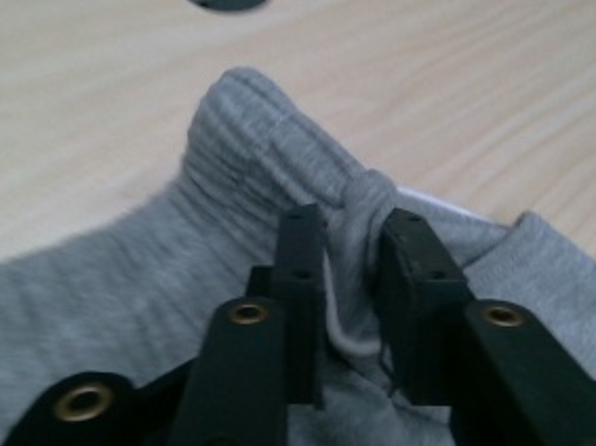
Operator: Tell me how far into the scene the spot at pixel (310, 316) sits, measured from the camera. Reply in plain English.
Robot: 3.1 in.
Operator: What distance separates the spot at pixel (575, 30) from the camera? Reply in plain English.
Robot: Around 10.1 in.
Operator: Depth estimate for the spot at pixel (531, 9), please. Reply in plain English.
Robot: I'd estimate 10.2 in.
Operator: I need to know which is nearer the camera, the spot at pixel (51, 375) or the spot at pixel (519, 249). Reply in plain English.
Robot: It looks like the spot at pixel (51, 375) is nearer.
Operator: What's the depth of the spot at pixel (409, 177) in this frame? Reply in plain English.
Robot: It's about 7.5 in away.
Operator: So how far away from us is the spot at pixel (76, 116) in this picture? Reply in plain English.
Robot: Somewhere near 7.0 in.
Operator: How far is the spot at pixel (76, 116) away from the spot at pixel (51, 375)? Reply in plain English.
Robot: I'd say 4.2 in.
